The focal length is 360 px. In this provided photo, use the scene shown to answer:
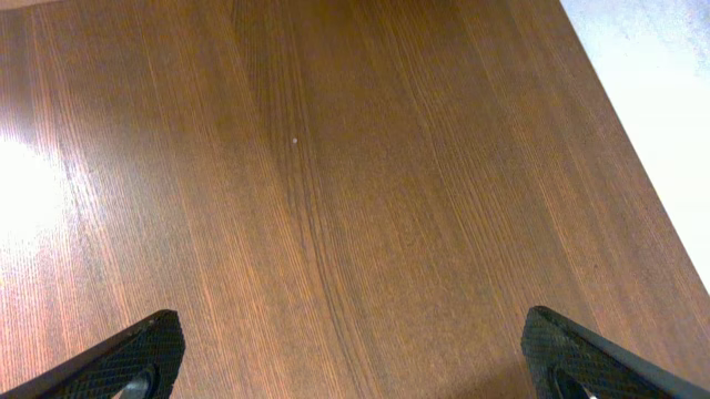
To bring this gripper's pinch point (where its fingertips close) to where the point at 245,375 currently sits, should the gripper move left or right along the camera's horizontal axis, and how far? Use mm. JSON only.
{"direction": "left", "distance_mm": 103}

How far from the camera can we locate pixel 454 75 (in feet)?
1.427

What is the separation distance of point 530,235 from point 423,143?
0.158m

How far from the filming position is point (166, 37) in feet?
1.322

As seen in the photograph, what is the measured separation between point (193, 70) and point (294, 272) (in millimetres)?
250

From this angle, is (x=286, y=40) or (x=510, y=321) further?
(x=286, y=40)

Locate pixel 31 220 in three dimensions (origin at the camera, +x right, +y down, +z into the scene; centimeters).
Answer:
(-31.3, 1.9, 34.3)

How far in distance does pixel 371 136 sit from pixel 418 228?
4.52 inches

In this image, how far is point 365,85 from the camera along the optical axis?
0.418 meters

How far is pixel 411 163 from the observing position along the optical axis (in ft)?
1.320

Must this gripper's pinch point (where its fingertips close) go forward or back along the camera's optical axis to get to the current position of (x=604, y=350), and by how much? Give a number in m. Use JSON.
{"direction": "back", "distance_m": 0.027}

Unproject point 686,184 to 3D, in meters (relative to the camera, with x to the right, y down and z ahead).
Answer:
(0.373, -0.018, 0.403)

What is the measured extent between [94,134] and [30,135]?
0.060m

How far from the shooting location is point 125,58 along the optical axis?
0.392 m

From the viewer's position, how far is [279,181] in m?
0.380

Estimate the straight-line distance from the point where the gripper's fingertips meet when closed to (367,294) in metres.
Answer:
0.277

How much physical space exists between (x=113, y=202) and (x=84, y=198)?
0.028m

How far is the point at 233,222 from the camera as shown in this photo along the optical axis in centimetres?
36.5

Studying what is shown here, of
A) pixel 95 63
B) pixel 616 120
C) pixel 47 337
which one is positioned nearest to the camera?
pixel 47 337

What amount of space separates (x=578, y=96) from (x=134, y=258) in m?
0.539

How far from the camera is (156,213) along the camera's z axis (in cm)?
35.8

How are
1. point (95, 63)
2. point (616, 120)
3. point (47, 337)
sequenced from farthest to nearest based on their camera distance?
point (616, 120) > point (95, 63) > point (47, 337)

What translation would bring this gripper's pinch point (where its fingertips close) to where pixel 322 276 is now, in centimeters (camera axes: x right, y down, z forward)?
(-3.3, 4.3, 26.8)

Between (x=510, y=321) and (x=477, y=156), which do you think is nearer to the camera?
(x=510, y=321)

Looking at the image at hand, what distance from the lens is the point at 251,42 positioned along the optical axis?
0.413m

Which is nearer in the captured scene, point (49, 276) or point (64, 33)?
point (49, 276)

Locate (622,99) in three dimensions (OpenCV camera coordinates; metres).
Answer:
(0.330, -0.126, 0.441)
